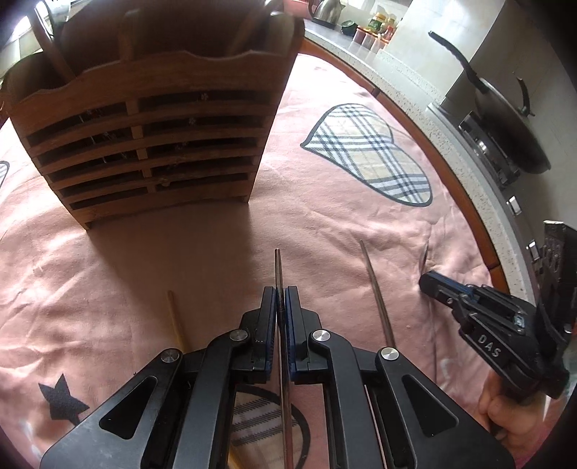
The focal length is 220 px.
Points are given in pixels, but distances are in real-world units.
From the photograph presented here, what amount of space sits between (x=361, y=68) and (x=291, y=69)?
20.06 inches

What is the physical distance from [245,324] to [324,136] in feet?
0.776

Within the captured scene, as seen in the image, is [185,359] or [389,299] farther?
[389,299]

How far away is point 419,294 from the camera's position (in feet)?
0.570

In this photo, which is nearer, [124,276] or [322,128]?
[124,276]

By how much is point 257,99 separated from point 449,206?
1.042ft

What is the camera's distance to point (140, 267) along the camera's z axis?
126 mm

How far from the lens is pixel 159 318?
116 millimetres

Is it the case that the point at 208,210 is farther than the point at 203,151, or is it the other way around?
the point at 208,210

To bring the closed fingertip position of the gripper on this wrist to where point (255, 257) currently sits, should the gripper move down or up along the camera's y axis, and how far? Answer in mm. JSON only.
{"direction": "up", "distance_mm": 21}

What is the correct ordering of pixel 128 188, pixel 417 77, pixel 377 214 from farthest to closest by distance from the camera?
1. pixel 417 77
2. pixel 377 214
3. pixel 128 188

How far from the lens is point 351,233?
0.185 m

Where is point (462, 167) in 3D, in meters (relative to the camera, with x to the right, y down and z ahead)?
(0.321, -0.119, 0.272)

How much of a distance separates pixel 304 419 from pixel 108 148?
0.198 m

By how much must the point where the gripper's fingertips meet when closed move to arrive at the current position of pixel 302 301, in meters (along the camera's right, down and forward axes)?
(0.017, 0.009, 0.015)

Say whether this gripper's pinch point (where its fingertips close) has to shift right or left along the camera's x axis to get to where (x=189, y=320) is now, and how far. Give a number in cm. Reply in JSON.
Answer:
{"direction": "left", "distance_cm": 5.4}

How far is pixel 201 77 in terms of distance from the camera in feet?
0.243

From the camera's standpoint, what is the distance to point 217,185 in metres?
0.148

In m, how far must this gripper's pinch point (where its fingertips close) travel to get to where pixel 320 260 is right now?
0.050

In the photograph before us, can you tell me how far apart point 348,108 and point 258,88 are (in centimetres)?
28.4

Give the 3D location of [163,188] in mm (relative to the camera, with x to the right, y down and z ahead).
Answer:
(-76, -32, 132)

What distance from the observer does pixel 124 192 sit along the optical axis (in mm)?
121

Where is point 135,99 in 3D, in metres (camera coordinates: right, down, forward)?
(-0.063, -0.061, 0.070)

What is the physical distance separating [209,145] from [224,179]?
32mm

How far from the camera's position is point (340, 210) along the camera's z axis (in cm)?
19.7

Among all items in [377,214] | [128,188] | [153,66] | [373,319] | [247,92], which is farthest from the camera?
[377,214]

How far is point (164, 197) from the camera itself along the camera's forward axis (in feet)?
0.453
